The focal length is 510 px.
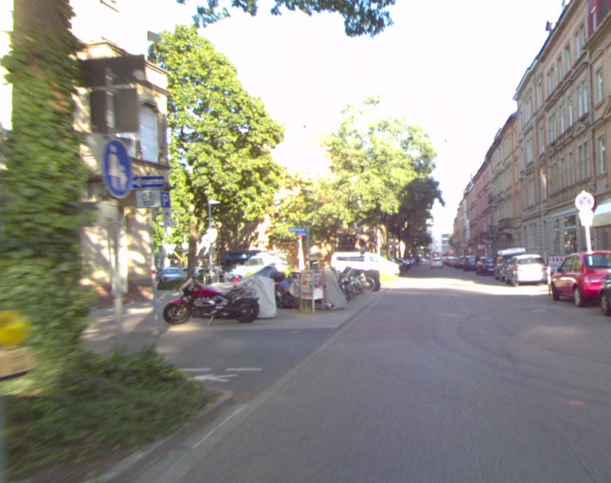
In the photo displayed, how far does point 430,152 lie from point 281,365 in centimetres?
3666

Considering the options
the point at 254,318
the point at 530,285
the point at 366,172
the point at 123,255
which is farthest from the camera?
the point at 366,172

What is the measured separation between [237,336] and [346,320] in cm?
325

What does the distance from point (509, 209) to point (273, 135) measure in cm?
3182

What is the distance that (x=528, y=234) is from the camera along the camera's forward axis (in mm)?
42592

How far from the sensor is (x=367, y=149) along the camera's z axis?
41.8m

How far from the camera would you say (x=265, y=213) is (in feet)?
180

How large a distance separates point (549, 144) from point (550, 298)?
22.2 m

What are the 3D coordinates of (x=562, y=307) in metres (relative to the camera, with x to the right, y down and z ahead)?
(7.91, 2.02, 14.34)

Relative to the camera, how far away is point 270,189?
3317cm

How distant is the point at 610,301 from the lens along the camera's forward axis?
10368mm

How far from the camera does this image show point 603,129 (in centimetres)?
2368

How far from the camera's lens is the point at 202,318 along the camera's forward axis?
13454mm

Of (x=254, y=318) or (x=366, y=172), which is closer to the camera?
(x=254, y=318)

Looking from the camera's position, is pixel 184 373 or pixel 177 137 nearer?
pixel 184 373

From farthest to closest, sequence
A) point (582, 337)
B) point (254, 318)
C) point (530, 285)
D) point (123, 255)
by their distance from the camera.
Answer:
point (530, 285)
point (123, 255)
point (254, 318)
point (582, 337)

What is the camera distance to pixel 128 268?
21380mm

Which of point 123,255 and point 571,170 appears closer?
point 123,255

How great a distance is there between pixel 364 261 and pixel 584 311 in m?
24.8

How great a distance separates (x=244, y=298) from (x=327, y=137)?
3026cm

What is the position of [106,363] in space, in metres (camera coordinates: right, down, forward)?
(-1.68, 1.10, 5.14)

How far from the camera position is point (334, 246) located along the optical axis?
2366 inches

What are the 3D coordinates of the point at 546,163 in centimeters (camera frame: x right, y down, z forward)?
(1848, -596, 3598)
